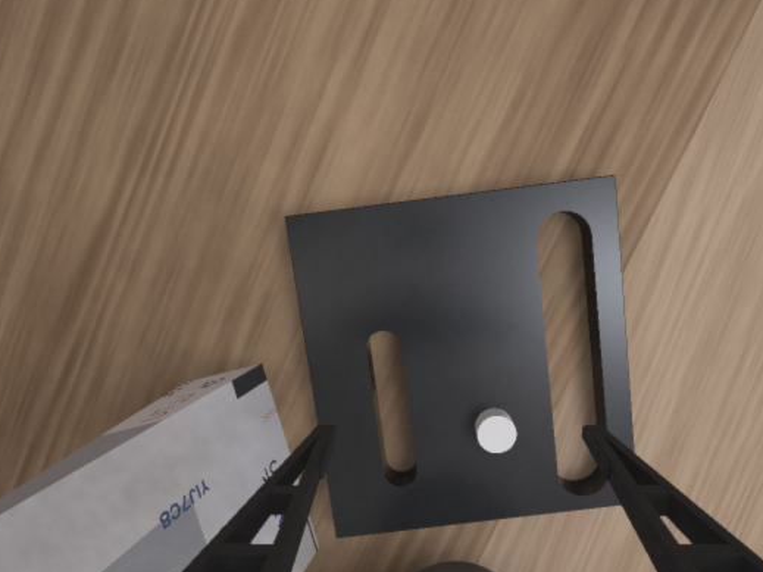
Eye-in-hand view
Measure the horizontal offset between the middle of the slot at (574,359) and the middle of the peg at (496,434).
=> 1.8 in
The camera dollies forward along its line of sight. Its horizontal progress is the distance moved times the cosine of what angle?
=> 82 deg
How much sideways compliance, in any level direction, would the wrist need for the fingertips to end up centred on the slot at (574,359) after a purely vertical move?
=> 2.2 in
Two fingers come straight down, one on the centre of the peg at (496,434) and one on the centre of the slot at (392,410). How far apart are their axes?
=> 1.8 in
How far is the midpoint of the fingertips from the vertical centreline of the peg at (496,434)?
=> 1.3 in
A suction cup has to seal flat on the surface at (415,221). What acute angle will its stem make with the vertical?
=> 0 deg
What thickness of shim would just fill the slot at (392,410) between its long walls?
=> 0.6 in
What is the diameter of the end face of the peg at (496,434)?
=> 0.6 in
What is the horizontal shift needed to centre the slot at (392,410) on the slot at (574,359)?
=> 3.2 in
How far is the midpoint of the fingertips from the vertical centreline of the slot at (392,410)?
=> 1.2 in
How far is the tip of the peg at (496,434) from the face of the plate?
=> 0.3 in
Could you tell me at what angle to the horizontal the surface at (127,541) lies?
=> 76 deg
